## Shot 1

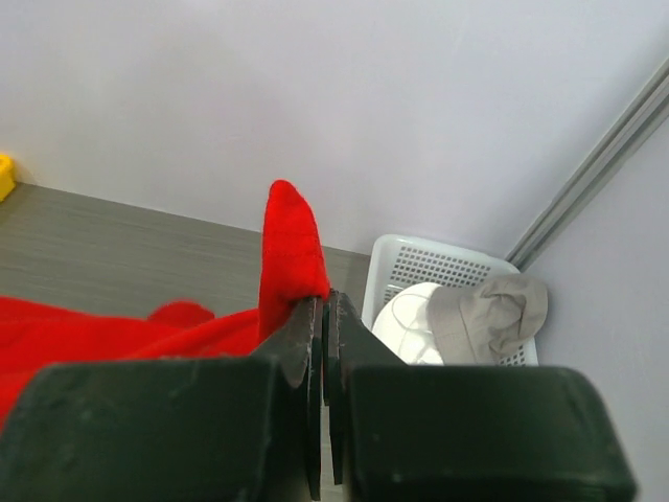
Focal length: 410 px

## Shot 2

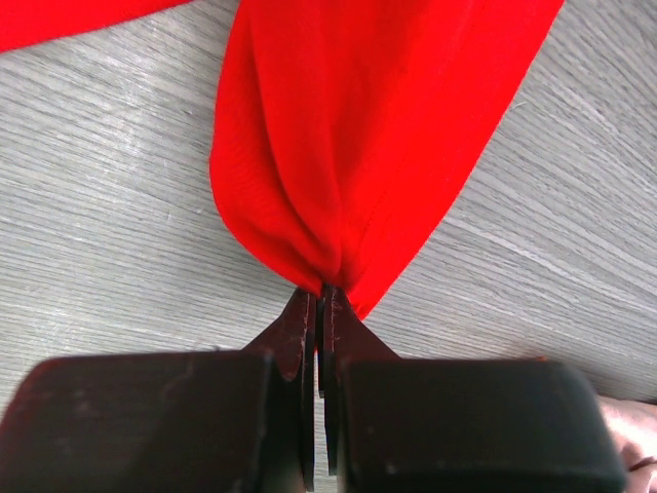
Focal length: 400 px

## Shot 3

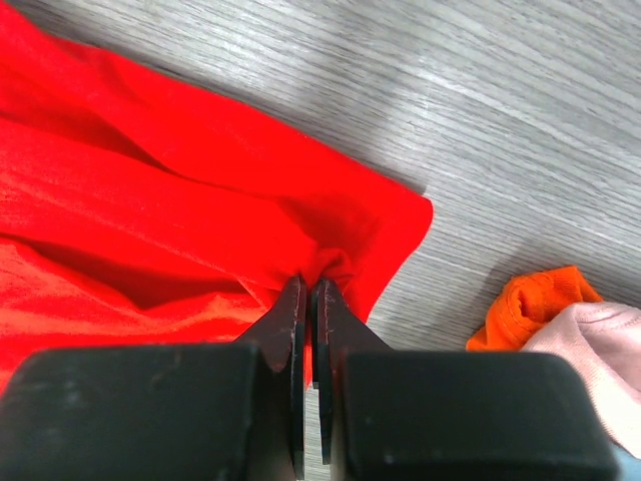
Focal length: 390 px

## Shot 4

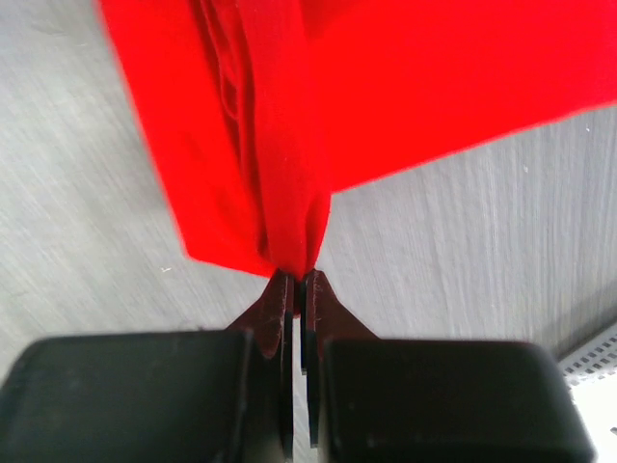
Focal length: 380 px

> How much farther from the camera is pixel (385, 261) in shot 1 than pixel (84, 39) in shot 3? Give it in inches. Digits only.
23.8
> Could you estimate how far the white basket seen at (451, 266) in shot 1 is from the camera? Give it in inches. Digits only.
29.0
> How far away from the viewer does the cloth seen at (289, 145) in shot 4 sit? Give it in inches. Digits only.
6.4
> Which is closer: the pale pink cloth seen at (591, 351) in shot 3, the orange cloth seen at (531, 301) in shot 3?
pale pink cloth
